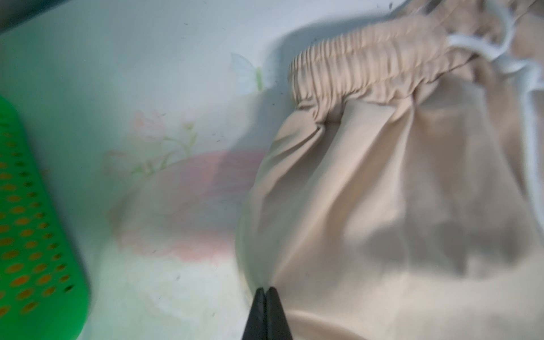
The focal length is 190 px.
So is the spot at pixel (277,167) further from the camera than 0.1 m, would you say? Yep.
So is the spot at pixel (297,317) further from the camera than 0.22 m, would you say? Nope.
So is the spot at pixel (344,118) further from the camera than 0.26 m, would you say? Nope.
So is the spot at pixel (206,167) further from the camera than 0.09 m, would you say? Yep.
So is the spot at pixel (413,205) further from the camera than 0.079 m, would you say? Yep.
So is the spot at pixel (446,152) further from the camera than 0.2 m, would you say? Nope.
